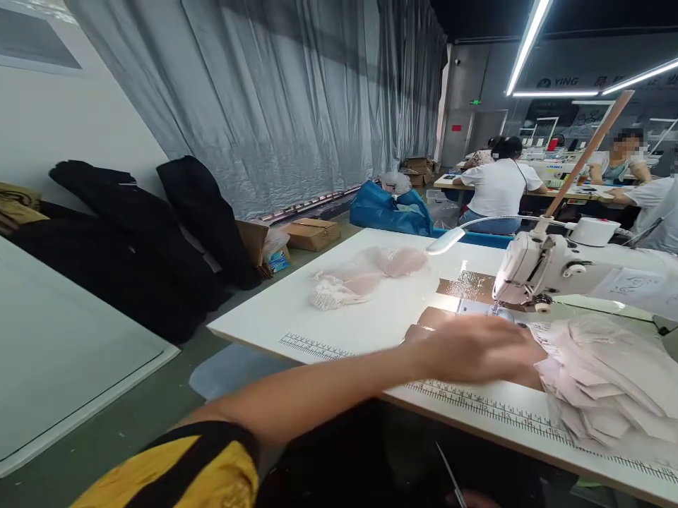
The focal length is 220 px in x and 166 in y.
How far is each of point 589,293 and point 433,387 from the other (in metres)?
0.257

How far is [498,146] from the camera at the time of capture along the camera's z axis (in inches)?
43.82

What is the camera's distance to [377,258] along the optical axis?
1.785 ft

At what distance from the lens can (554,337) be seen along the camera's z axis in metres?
0.263

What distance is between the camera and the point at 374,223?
0.759m

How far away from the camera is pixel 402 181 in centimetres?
334.1

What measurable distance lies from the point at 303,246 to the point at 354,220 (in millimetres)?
1268

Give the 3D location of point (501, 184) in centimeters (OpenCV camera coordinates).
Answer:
(89.7, -52.8, 105.7)

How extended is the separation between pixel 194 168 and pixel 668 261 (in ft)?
5.237

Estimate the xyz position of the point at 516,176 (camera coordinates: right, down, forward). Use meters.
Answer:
(0.966, -0.579, 1.016)

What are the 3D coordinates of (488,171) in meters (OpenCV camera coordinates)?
(0.845, -0.646, 1.104)

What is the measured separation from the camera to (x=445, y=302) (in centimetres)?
40.5

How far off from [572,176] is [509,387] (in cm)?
34.0

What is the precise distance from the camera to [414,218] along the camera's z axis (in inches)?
29.06

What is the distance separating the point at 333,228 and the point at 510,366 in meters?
2.095

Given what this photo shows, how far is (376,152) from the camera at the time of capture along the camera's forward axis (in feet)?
10.960

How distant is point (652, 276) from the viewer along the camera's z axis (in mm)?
152

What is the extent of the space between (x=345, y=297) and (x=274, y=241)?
1.431 meters
